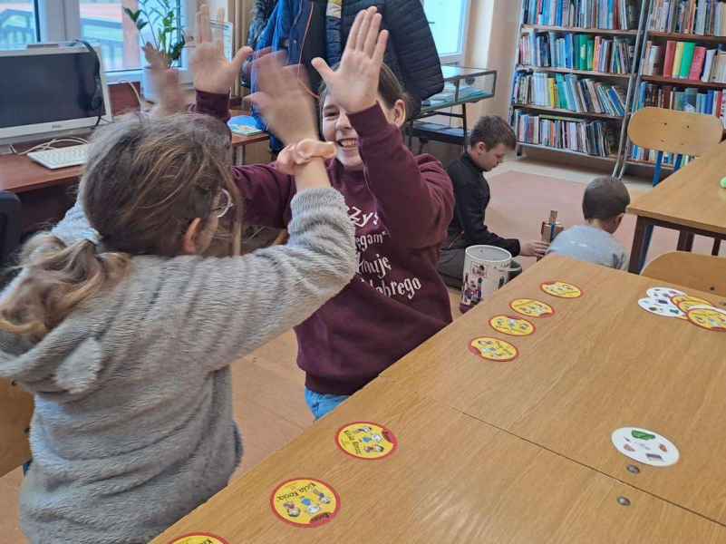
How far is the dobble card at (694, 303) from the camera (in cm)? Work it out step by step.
Edge pixels: (671, 298), (713, 305)
Physical span ≈ 8.9 cm
Span in the image = √((713 − 671)² + (305 − 298)²) = 43 px
Focal length ≈ 700 px
Distance from the camera = focal length × physical span ÷ span in the image = 700 × 8.9 ÷ 43 = 144.9 cm
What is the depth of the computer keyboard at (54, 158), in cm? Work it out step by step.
Edge pixels: (26, 155), (88, 146)
Physical span ≈ 22.5 cm
Span in the image = √((88 − 26)² + (155 − 146)²) = 63 px
Distance from the camera = focal length × physical span ÷ span in the image = 700 × 22.5 ÷ 63 = 250.0 cm
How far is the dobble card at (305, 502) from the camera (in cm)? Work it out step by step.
Edge pixels: (270, 502), (339, 502)
Physical span ≈ 8.3 cm
Span in the image = 339 − 270 = 69 px
Distance from the camera = focal length × physical span ÷ span in the image = 700 × 8.3 ÷ 69 = 84.2 cm
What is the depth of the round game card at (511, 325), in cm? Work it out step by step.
Edge pixels: (489, 322), (534, 329)
Physical span ≈ 8.7 cm
Span in the image = √((534 − 489)² + (329 − 322)²) = 46 px
Distance from the camera = focal length × physical span ÷ span in the image = 700 × 8.7 ÷ 46 = 132.4 cm
